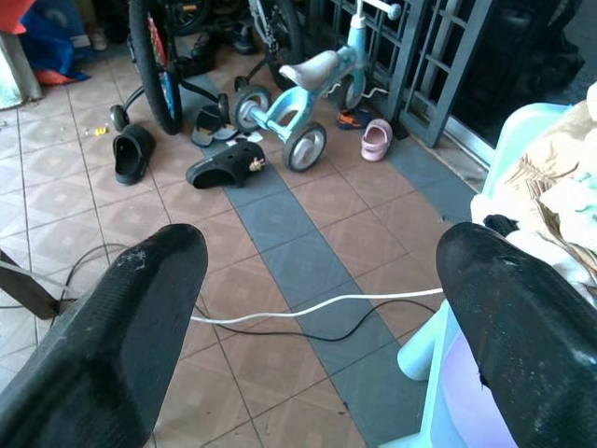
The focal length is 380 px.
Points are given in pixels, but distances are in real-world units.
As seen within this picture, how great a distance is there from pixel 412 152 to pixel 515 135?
88.9 centimetres

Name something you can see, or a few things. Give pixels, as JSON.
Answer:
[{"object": "white cable", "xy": [310, 310]}]

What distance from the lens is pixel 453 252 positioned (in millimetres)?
93

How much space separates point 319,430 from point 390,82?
1112 mm

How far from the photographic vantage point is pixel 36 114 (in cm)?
135.2

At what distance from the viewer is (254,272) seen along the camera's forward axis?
1.015 meters

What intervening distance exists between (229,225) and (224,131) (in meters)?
0.399

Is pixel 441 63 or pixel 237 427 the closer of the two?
pixel 237 427

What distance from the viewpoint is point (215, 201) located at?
115.4 centimetres

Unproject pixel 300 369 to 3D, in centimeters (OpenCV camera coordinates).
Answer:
(-0.8, 33.8, 87.2)

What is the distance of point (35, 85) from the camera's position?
1377 millimetres

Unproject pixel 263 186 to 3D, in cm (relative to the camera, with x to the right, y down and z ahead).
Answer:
(-12.9, -12.0, 119.2)

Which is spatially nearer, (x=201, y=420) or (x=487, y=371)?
(x=487, y=371)

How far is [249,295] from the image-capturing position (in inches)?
38.38

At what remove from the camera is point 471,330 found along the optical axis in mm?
84

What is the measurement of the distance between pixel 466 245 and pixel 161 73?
134.1 centimetres

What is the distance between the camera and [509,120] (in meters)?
0.453

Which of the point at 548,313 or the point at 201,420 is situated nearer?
the point at 548,313
